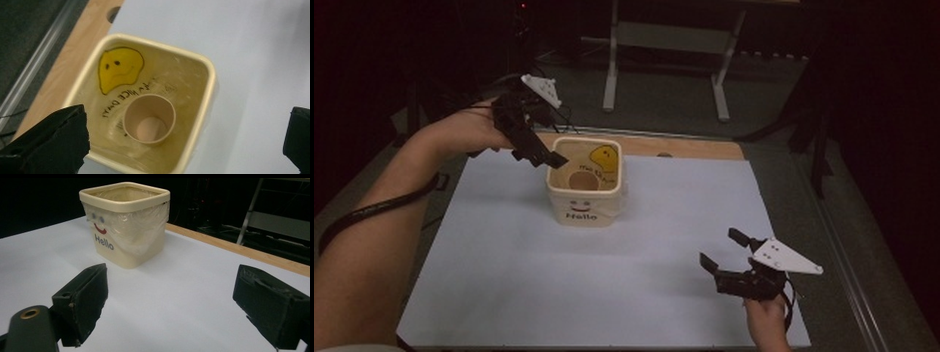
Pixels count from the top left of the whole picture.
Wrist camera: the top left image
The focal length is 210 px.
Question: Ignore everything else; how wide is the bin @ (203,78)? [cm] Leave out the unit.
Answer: 16

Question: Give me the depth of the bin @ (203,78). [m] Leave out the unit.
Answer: 0.26

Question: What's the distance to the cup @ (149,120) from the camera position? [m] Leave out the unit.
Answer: 0.38

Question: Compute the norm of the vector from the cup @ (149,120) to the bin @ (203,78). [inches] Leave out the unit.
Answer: 6

